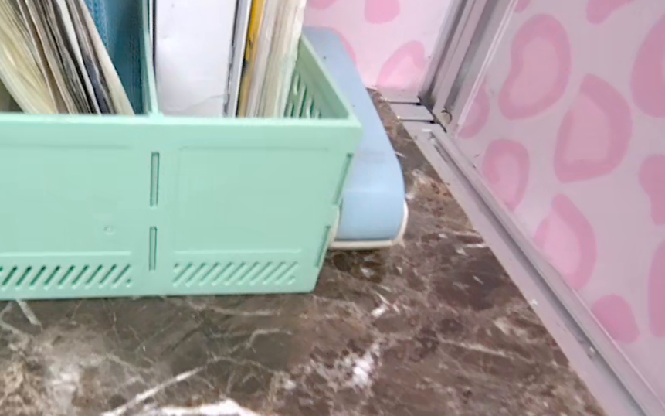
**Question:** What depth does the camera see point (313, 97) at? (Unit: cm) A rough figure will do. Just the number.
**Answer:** 27

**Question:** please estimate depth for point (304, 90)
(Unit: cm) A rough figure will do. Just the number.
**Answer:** 28

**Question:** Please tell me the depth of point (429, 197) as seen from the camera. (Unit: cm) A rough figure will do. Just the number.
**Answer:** 37

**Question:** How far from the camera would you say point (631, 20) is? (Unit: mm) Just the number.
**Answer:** 394

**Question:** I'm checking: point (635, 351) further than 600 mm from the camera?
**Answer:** no

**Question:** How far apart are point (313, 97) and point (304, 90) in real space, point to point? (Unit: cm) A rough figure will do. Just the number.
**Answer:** 1

